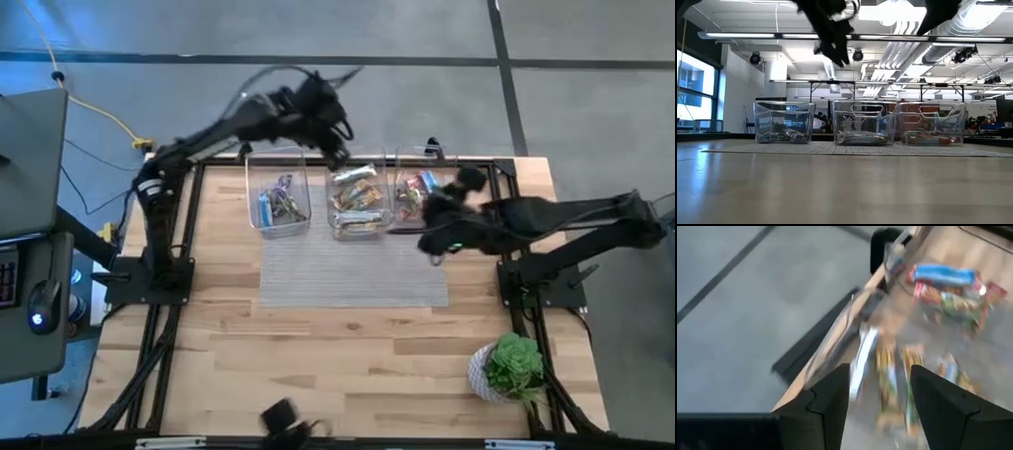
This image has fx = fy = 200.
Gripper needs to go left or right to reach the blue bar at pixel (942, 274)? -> right
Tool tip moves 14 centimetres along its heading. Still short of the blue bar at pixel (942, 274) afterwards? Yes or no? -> yes
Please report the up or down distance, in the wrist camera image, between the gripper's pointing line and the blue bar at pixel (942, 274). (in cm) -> 4.2 centimetres up
